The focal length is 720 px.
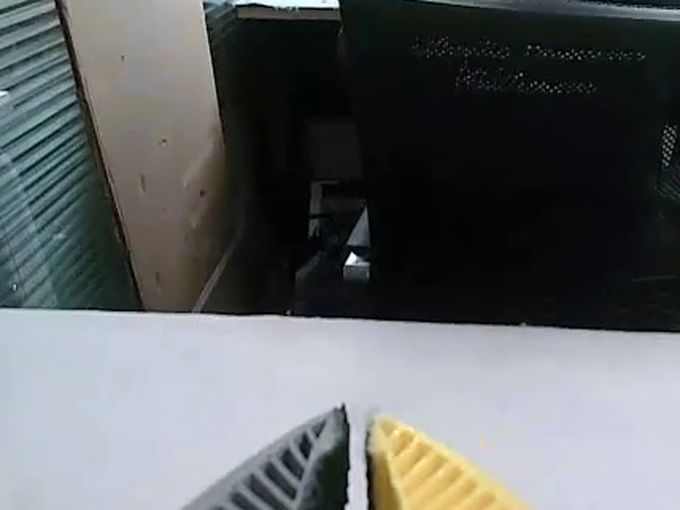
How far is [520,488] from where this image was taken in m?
0.354

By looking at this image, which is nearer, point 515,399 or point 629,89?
point 515,399

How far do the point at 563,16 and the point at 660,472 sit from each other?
33.5 cm

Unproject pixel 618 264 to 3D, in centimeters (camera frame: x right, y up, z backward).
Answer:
(27.3, -0.9, -68.3)

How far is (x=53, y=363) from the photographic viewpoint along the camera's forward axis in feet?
1.559

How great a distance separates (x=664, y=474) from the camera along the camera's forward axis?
353 mm

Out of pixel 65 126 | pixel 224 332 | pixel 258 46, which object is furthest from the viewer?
pixel 258 46

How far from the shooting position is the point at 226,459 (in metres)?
0.390

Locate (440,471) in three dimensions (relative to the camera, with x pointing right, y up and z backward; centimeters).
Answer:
(1.5, -3.3, -10.7)

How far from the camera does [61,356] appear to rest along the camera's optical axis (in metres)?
0.481

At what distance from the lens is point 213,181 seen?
145.1 cm

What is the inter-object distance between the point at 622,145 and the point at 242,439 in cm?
40.7

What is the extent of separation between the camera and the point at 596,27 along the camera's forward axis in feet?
1.727

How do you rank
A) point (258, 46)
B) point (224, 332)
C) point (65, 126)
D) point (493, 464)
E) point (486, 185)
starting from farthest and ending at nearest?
point (258, 46) → point (65, 126) → point (486, 185) → point (224, 332) → point (493, 464)

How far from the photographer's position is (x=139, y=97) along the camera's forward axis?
118.3 centimetres

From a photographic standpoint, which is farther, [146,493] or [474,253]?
[474,253]

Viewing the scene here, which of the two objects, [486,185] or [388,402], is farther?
[486,185]

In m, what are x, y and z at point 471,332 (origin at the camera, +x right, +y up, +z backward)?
(0.085, -0.051, -0.459)

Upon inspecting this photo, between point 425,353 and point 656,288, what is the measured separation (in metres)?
0.353

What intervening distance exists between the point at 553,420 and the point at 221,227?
1.166m

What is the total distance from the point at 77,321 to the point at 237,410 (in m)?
0.158

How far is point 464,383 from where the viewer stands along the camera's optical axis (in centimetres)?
42.0

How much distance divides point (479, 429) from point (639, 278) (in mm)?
375
